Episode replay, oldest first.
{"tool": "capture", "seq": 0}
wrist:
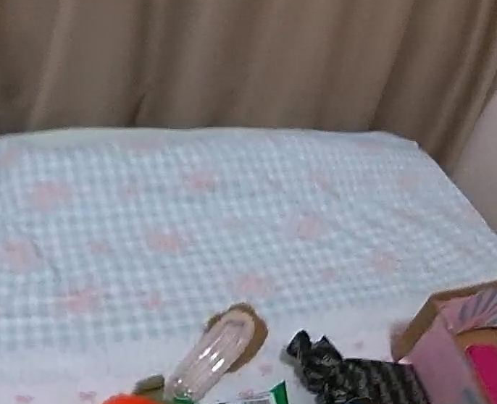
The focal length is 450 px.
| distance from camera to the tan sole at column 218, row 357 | 0.401 meters |
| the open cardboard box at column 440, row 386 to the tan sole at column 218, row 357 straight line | 0.244 meters |
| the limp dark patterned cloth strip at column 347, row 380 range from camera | 0.406 meters |
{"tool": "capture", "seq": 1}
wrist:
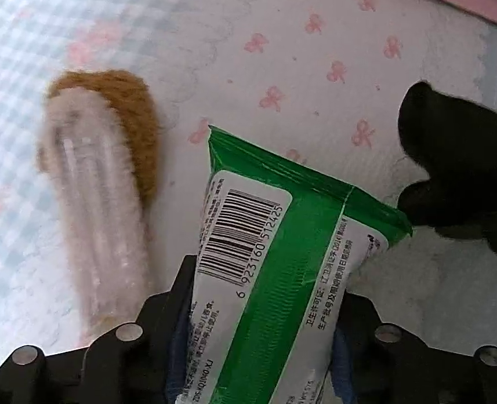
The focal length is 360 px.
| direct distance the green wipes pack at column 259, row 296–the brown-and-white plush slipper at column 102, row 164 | 0.094 meters |
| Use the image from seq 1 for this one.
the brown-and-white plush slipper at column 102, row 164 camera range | 0.150 meters |
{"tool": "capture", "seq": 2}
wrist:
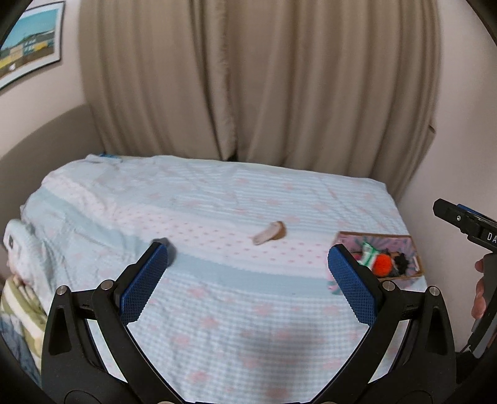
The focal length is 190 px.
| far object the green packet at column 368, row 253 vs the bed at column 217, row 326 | the green packet |
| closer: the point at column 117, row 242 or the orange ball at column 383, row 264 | the orange ball at column 383, row 264 |
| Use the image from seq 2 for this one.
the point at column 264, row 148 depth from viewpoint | 0.912 meters |
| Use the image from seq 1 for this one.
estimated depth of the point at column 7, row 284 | 0.164 meters |
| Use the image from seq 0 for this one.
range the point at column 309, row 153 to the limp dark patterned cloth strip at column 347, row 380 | 0.383 meters |
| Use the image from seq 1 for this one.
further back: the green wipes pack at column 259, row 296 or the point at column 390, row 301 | the point at column 390, row 301 |
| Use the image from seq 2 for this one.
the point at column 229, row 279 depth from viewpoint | 0.517 meters |
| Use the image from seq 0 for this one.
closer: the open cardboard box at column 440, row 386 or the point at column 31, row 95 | the open cardboard box at column 440, row 386 |
